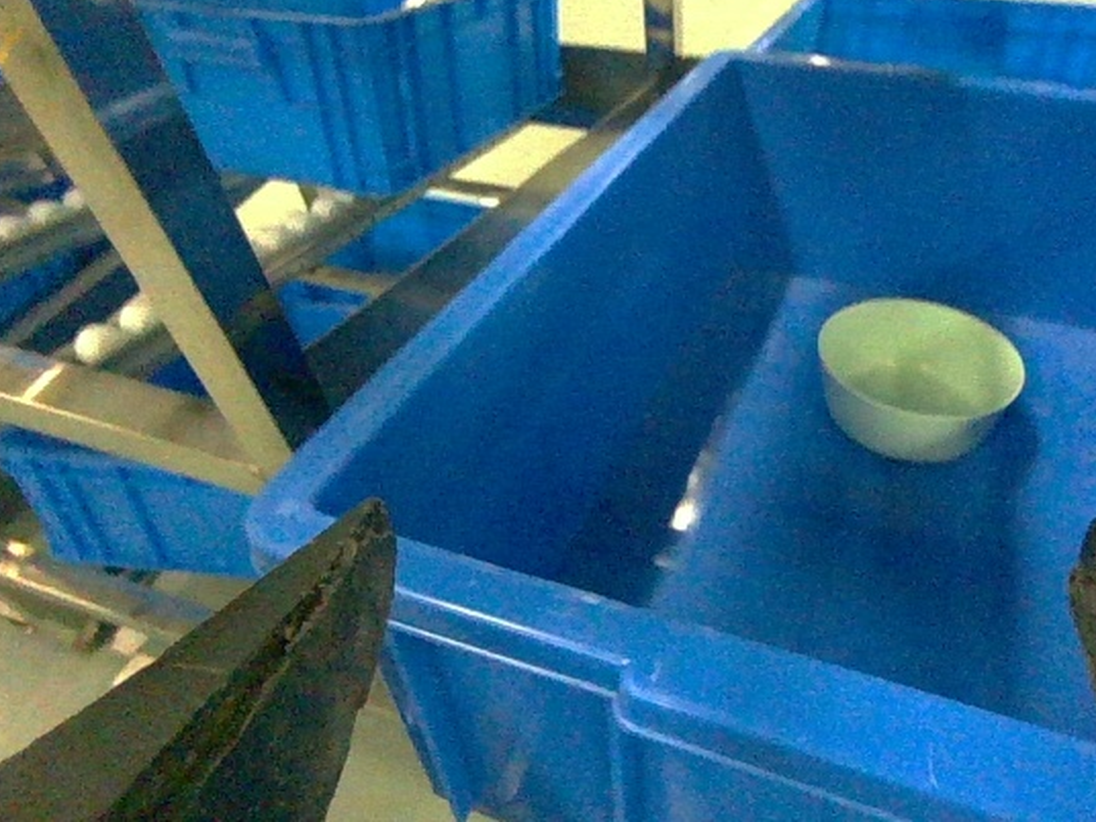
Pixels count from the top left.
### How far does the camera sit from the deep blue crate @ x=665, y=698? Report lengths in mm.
175 mm.

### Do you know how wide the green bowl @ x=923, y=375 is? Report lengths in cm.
11.6 cm.

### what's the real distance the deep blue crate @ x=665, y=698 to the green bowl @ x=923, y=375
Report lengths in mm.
417 mm.

